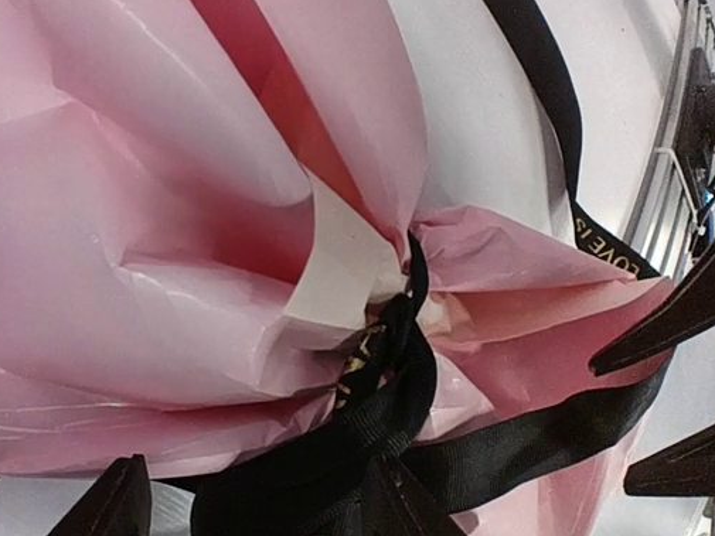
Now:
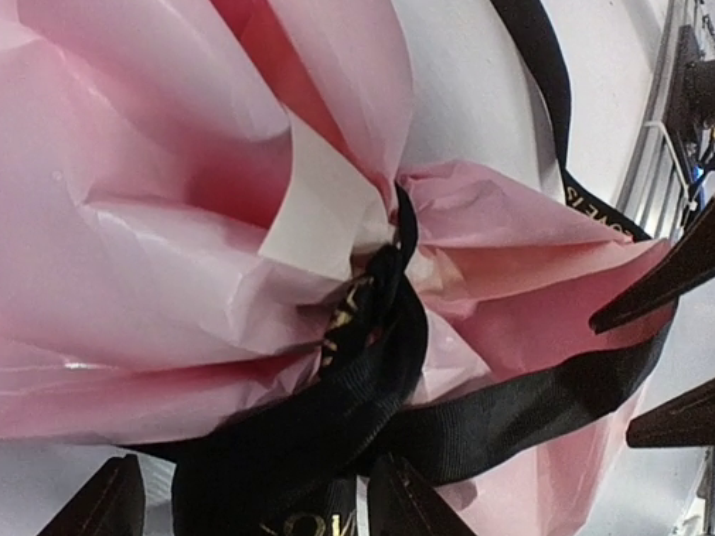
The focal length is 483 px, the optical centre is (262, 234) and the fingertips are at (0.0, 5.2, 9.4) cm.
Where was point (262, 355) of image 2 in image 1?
[280, 398]
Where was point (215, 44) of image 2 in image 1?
[242, 116]
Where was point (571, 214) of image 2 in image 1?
[576, 256]
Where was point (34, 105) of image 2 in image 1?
[69, 167]
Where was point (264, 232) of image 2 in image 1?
[287, 291]
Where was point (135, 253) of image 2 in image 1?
[166, 309]
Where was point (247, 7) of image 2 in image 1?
[268, 62]
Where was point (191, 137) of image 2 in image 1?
[220, 200]
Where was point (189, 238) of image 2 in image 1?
[217, 295]
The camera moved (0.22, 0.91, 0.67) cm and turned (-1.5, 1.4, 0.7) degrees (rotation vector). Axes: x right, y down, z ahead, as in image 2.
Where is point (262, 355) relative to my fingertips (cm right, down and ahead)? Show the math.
Same point in image 1: (280, 398)
Lens distortion: too large to triangulate
Depth by eye ≈ 10.3 cm
Right of the camera = (x - centre x) * depth / focal length = (262 - 262) * 10.3 / 483 = 0.0 cm
Down from the camera = (y - centre y) * depth / focal length = (355 - 234) * 10.3 / 483 = 2.6 cm
Offset = (right, down, depth) - fingertips = (0.0, 2.6, 10.3) - (0.0, 5.2, 9.4) = (0.0, -2.6, 0.9) cm
Between the fingers? no
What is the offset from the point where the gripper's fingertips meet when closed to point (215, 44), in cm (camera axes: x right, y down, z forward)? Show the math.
Same point in image 1: (242, 116)
Lens distortion: too large to triangulate
Depth by eye ≈ 8.0 cm
Right of the camera ≈ -0.8 cm
Down from the camera ≈ -3.3 cm
Offset = (right, down, depth) - fingertips = (-0.8, -3.3, 8.0) - (0.0, 5.2, 9.4) = (-0.8, -8.5, -1.4) cm
Between the fingers? no
